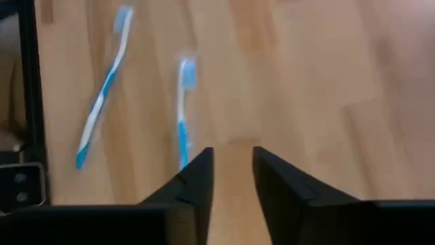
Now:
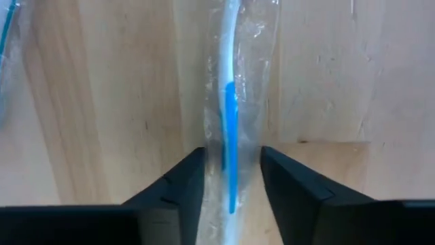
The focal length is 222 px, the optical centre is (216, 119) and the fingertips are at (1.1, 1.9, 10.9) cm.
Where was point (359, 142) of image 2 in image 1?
[256, 137]
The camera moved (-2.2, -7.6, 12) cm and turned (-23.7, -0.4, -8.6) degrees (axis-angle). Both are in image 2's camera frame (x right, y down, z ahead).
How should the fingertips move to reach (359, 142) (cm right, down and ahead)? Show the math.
Same point in image 1: (256, 137)
Lens distortion: small
Corrected for the turn = (256, 137) rotated by (23.7, 0.4, 8.6) degrees = (263, 49)
Shift in x = 263 - 359 = -96 px
Pixels from centre = 263 - 216 = 47 px
Depth = (focal length * move right - pixels from centre * move ahead) / shift = (222 * (-2.2) - 47 * 12) / (-96) = (-488.4 - 564) / (-96) = -1052.4 / (-96) = 11.0 cm
Right of the camera = (x - centre x) * depth / focal length = (359 - 216) * 11.0 / 222 = 7.1 cm
Down from the camera = (y - centre y) * depth / focal length = (142 - 119) * 11.0 / 222 = 1.1 cm
From the fingertips = (right, down, depth) - fingertips = (7.1, 1.1, 11.0) - (1.1, 1.9, 10.9) = (6.0, -0.8, 0.1) cm
Between the fingers? no
